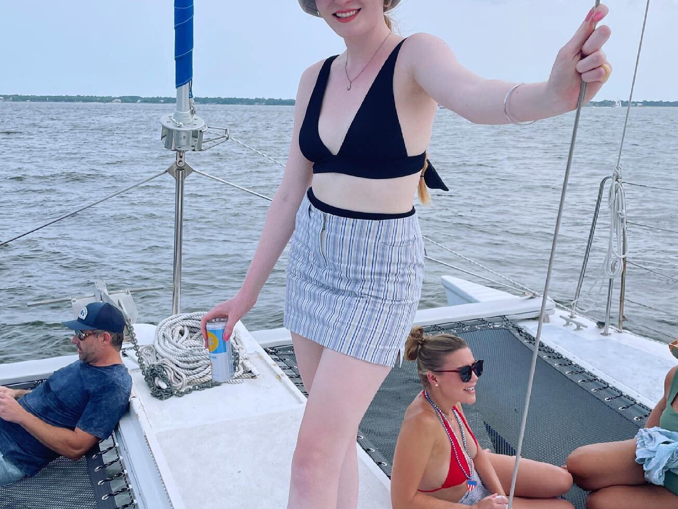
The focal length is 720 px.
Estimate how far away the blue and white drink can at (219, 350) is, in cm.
246.5
